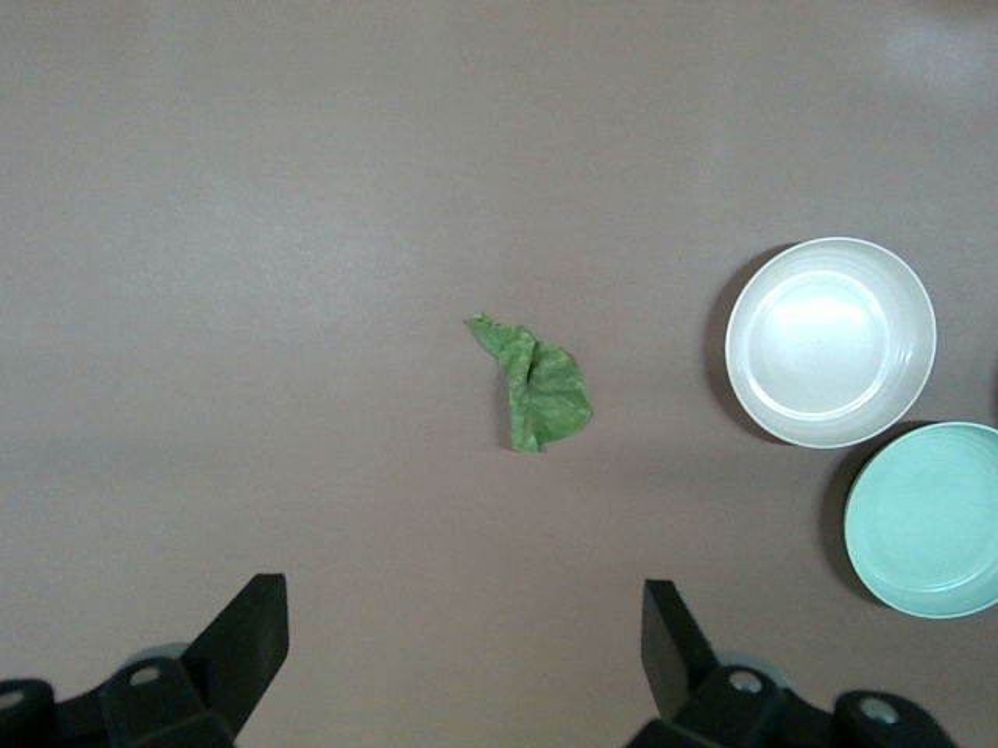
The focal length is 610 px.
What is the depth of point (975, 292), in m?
0.581
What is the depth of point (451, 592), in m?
0.616
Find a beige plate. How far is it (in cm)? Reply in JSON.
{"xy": [830, 345], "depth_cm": 58.1}
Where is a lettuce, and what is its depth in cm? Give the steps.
Pixel: (534, 385)
Edges: (516, 326), (557, 439)
Size in the image = √((557 - 516)² + (439 - 326)²) = 120 px
Actual size ≈ 11.7 cm
Distance from the camera = focal length × actual size / size in the image = 610 × 11.7 / 120 = 59.5 cm
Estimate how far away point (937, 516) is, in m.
0.602
